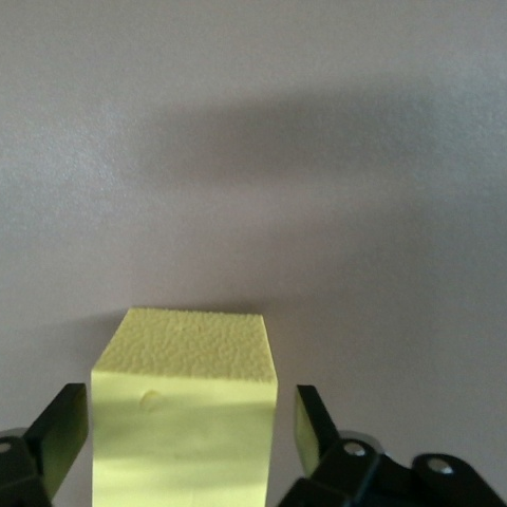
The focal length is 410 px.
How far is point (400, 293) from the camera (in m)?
0.186
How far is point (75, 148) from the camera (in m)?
0.173
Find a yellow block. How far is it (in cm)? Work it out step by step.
Location: (185, 386)
Edge pixels: (92, 407), (274, 407)
Span in the image = 274 − 92 = 182 px
Actual span ≈ 5.9 cm
Distance = focal length × actual span / span in the image = 410 × 5.9 / 182 = 13.3 cm
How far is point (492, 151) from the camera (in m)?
0.171
